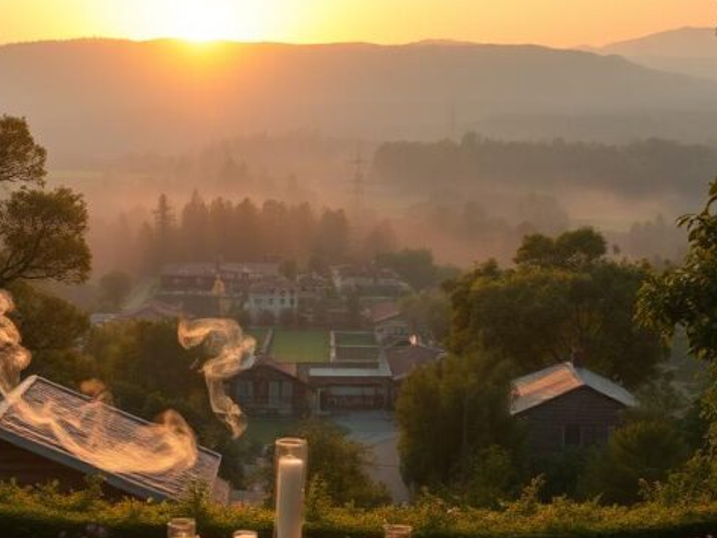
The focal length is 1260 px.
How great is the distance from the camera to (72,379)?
30.5 m

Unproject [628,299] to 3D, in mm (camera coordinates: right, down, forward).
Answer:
(10413, 1191, 50484)

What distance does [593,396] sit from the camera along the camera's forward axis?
45005 millimetres

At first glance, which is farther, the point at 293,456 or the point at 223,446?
the point at 223,446

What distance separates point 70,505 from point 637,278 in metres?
42.3

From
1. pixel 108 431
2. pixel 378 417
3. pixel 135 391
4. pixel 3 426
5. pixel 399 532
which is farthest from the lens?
pixel 378 417

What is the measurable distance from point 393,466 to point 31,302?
32.4 m

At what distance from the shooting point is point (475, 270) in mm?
55778

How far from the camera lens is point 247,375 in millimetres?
67855

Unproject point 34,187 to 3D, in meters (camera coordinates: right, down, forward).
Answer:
(-8.06, -2.04, 30.84)

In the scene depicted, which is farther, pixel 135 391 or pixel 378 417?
pixel 378 417

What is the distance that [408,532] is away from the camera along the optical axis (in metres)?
9.26

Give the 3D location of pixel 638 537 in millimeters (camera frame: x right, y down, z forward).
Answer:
(2227, 2148, 10360)

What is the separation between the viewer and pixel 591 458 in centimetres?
4276

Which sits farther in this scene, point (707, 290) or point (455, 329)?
point (455, 329)

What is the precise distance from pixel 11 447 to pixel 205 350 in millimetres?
37322

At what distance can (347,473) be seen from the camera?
37896 mm

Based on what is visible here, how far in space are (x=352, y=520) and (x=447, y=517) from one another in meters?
0.78

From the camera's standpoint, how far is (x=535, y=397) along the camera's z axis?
4559 centimetres

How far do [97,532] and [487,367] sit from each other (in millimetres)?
39428

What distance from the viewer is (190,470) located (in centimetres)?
1909

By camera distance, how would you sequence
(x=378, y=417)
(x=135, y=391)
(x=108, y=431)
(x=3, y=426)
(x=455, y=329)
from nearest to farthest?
(x=3, y=426) → (x=108, y=431) → (x=135, y=391) → (x=455, y=329) → (x=378, y=417)

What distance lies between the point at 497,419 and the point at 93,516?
35.7 meters
